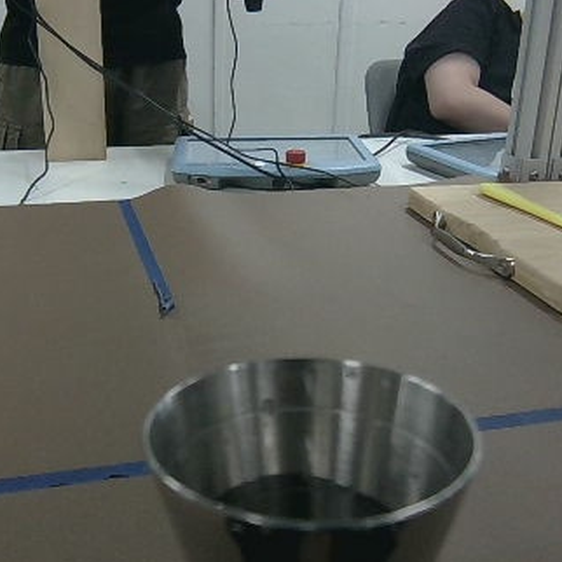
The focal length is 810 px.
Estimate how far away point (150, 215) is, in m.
0.67
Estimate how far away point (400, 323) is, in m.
0.48
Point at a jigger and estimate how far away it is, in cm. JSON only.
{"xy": [313, 475], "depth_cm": 20.9}
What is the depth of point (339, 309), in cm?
49.3
